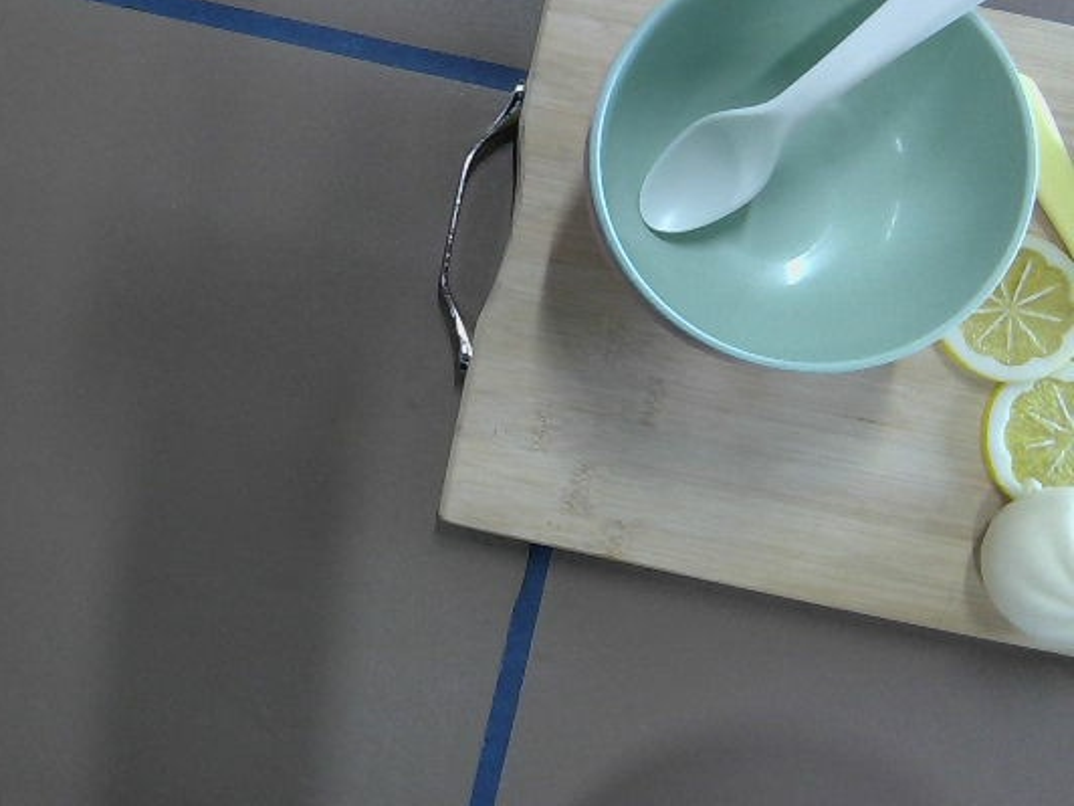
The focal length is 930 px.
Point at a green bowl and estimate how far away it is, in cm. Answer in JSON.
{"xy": [887, 225], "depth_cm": 32.8}
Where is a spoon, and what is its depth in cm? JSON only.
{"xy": [717, 164], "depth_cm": 32.8}
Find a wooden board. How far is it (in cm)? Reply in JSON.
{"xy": [614, 441], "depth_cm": 36.1}
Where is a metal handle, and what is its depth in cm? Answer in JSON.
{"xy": [501, 130], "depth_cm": 37.7}
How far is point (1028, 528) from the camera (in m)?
0.340
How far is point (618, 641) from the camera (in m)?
0.370
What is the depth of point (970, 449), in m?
0.361
